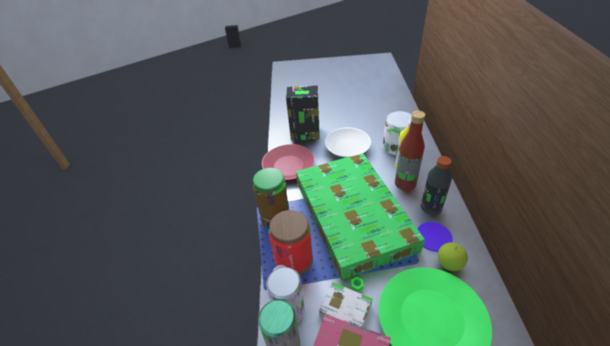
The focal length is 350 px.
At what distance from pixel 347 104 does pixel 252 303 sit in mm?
1077

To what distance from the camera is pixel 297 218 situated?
0.753 meters

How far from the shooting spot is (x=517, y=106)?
892 millimetres

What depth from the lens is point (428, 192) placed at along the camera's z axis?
0.869 metres

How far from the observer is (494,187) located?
1.032 meters

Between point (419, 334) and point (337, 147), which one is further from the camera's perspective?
point (337, 147)

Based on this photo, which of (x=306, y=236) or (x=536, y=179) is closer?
(x=306, y=236)

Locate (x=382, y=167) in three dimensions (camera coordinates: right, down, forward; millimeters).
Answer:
(228, -16, 1047)

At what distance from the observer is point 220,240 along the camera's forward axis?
203.1 cm

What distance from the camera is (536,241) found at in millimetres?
854

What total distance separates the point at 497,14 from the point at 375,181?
0.556 meters

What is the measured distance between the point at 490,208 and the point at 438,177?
1.165 feet

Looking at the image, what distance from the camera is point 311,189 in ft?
3.051

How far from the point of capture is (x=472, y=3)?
1080mm

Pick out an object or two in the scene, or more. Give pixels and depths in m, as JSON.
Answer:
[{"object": "jar", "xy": [270, 194], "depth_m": 0.814}, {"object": "box", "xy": [346, 305], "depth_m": 0.721}, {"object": "can", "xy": [279, 324], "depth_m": 0.606}, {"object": "bottle", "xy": [436, 187], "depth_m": 0.841}]

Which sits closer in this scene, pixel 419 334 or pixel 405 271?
pixel 419 334

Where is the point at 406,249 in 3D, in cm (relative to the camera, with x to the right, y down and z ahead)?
(22.7, 17.0, 79.6)

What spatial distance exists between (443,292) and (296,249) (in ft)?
1.067
